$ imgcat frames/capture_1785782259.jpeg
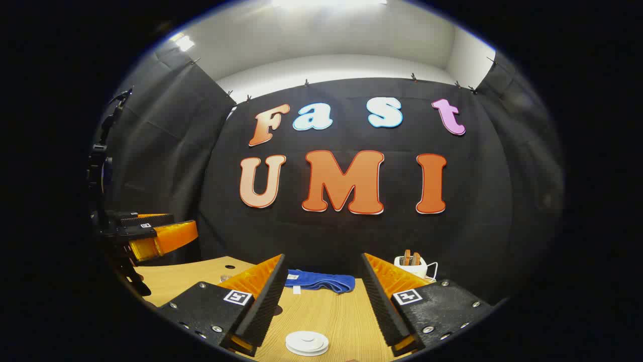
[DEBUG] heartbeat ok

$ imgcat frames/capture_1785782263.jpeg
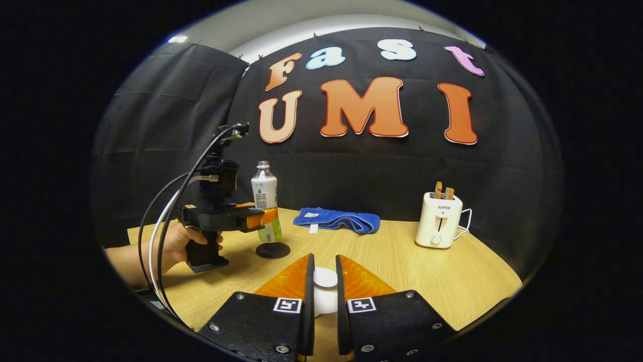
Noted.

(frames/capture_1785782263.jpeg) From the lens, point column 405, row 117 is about forty-eight centimetres away.
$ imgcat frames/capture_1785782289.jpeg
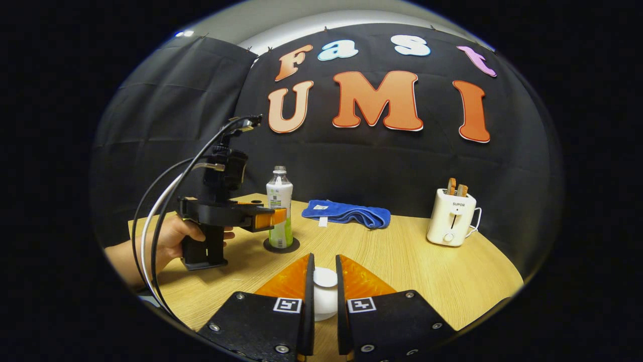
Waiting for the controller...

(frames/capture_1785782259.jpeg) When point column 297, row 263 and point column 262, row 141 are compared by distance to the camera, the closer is point column 297, row 263.
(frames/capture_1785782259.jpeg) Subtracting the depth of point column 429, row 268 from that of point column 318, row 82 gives forty-five centimetres.
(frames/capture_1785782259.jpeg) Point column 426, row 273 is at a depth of fifty centimetres.
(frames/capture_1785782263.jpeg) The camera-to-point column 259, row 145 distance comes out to eighty-one centimetres.
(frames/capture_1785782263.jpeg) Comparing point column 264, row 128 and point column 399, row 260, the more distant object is point column 264, row 128.
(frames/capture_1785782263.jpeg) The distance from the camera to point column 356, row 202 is sixty-four centimetres.
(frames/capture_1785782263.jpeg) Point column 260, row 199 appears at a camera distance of twenty-eight centimetres.
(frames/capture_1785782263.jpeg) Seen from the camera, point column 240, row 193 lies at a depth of ninety-two centimetres.
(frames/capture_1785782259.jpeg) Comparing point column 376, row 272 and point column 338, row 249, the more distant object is point column 338, row 249.
